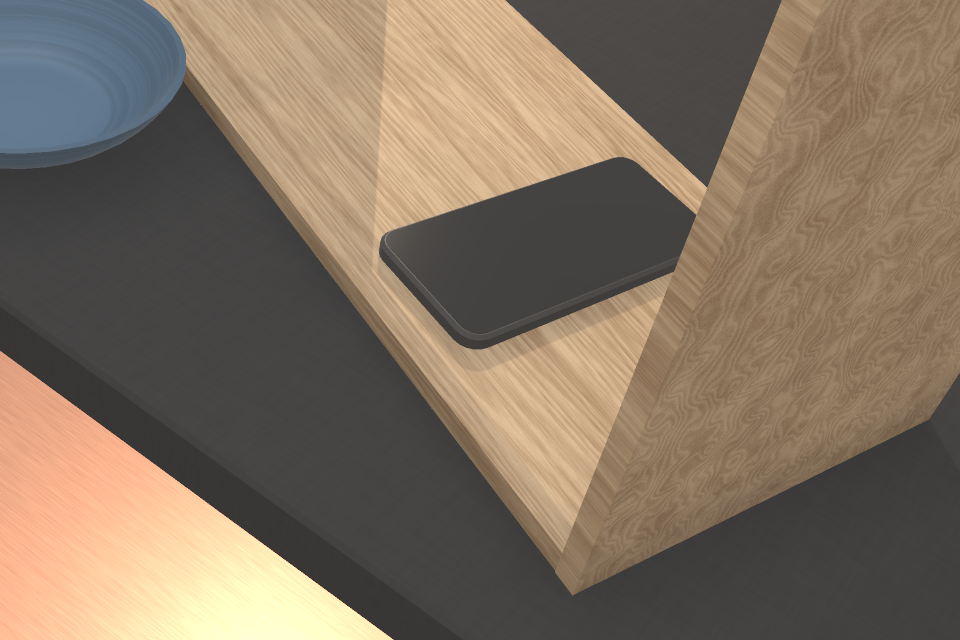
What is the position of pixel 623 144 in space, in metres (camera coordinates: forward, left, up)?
(0.594, -0.069, 0.084)

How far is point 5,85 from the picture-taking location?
0.548 meters

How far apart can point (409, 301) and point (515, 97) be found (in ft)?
0.529

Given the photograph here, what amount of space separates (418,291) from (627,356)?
0.283ft

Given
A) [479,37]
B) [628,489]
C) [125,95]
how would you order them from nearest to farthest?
[628,489] → [125,95] → [479,37]

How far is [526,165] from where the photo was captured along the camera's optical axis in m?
0.567

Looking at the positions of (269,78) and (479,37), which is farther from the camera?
(479,37)

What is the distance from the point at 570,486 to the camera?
0.436m

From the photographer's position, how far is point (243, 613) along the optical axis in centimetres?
141.9

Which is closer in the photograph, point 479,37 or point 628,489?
point 628,489

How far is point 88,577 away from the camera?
1.415 metres

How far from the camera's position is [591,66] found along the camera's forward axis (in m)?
0.659

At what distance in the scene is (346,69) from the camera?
1.954ft

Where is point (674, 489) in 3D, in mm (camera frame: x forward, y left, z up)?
(403, -63, -55)

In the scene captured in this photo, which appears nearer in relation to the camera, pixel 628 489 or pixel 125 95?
pixel 628 489

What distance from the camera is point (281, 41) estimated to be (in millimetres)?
602

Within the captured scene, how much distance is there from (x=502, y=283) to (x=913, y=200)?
0.593 ft

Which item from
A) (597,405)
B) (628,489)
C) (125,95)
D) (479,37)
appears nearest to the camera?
(628,489)

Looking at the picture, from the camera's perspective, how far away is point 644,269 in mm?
517

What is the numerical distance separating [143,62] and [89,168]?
2.47 inches

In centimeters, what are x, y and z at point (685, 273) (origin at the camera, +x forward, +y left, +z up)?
(32.3, -5.3, 1.2)

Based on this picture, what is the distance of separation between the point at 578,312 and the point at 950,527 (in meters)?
0.164

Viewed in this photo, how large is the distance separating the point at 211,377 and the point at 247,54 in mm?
199
